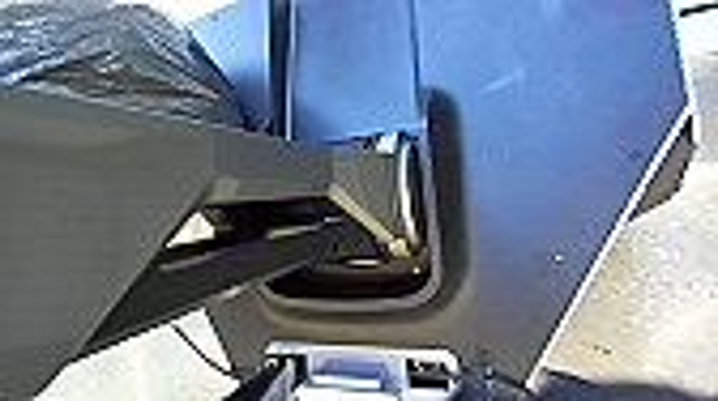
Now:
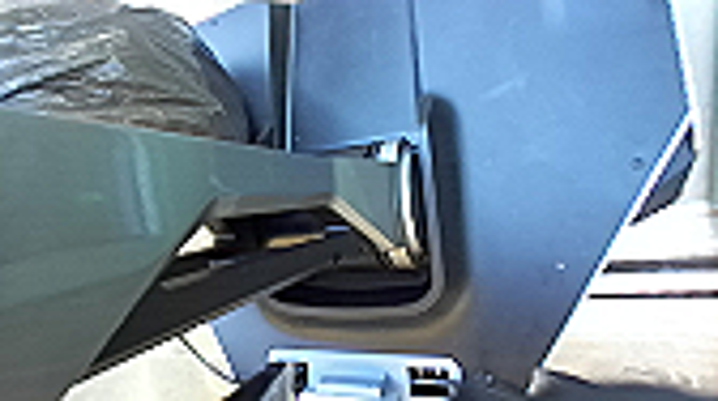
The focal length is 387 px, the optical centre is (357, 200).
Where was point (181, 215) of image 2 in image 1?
[179, 196]
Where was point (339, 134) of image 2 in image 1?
[339, 126]
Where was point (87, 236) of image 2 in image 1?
[81, 213]
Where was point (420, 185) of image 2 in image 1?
[420, 177]
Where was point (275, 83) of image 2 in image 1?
[275, 78]
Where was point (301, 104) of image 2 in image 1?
[301, 98]
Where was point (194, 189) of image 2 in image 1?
[190, 172]
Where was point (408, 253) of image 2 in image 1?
[407, 246]
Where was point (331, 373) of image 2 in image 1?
[329, 366]
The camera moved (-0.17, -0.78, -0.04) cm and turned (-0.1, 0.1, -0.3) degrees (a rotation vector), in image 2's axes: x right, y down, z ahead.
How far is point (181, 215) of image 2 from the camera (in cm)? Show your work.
Match in image 1: (179, 196)
Lens distortion: small
With the camera's turn undone = (179, 196) rotated by (0.1, -0.1, 0.3) degrees = (178, 194)
Parallax in y = 194 - 215 = -21 px
Pixels from centre = 194 - 200 = -6 px
Depth = (focal length * move down - pixels from centre * move ahead) / parallax = (387 * (-0.78) - (-6) * (-0.04)) / (-21) = (-301.86 - 0.24) / (-21) = -302.1 / (-21) = 14.4 cm
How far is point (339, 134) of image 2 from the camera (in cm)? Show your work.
Match in image 1: (339, 126)
Lens distortion: small
With the camera's turn undone = (339, 126) rotated by (0.1, -0.1, 0.3) degrees = (339, 125)
Parallax in y = 125 - 134 = -9 px, too small to triangulate
Depth: about 42.3 cm
